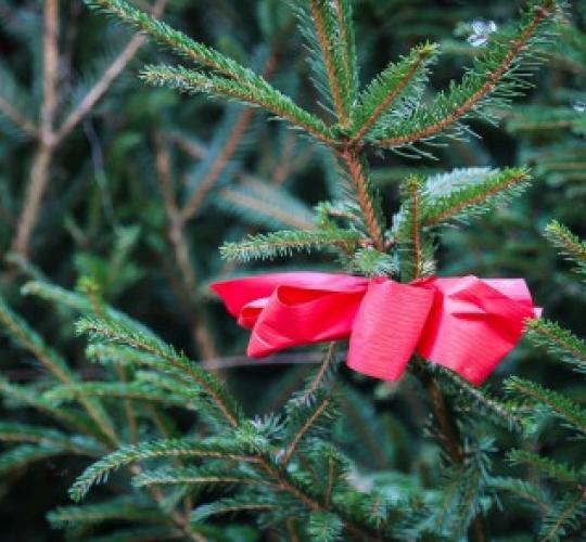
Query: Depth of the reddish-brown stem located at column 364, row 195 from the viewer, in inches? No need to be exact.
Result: 23 in
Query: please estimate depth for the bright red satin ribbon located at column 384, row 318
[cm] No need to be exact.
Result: 55 cm
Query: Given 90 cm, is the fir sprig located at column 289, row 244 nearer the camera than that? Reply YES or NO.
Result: YES
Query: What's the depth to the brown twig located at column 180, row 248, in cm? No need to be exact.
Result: 100 cm
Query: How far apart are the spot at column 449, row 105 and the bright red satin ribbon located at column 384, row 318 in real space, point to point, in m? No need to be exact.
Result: 0.11 m
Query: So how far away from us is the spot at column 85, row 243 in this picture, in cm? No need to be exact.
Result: 93 cm
